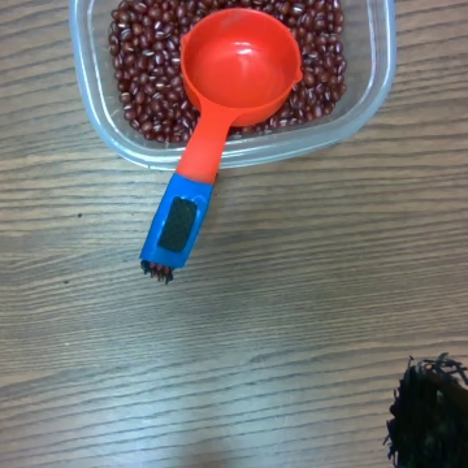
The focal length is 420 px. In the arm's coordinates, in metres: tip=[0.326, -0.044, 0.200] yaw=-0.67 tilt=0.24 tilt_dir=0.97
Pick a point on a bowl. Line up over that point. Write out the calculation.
Bowl: pixel (290, 142)
Spot straight below the gripper: (202, 227)
Error right in the image ≈ 0.046 m
Error up in the image ≈ 0.057 m
Image right, in the arm's axes = (cos(yaw), sin(yaw)) = (cos(-0.67), sin(-0.67)) = (0.784, -0.621)
Image up, in the arm's axes = (-sin(yaw), cos(yaw)) = (0.621, 0.784)
Move = error right · image right + error up · image up = 0.046 · (0.784, -0.621) + 0.057 · (0.621, 0.784) = (0.071, 0.016) m
Goal = tip + move = (0.326, -0.044) + (0.071, 0.016) = (0.397, -0.028) m
Length of the move = √(0.071² + 0.016²) = 0.073 m
Lined up already (within 0.02 m)? 0.073 ≥ 0.02, so no
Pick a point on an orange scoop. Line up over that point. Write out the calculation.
Orange scoop: pixel (241, 52)
Spot straight below the gripper: (202, 227)
Error right in the image ≈ 0.023 m
Error up in the image ≈ 0.110 m
Image right, in the arm's axes = (cos(yaw), sin(yaw)) = (cos(-0.67), sin(-0.67)) = (0.784, -0.621)
Image up, in the arm's axes = (-sin(yaw), cos(yaw)) = (0.621, 0.784)
Move = error right · image right + error up · image up = 0.023 · (0.784, -0.621) + 0.110 · (0.621, 0.784) = (0.086, 0.072) m
Goal = tip + move = (0.326, -0.044) + (0.086, 0.072) = (0.412, 0.028) m
Length of the move = √(0.086² + 0.072²) = 0.112 m
Lined up already (within 0.02 m)? 0.112 ≥ 0.02, so no
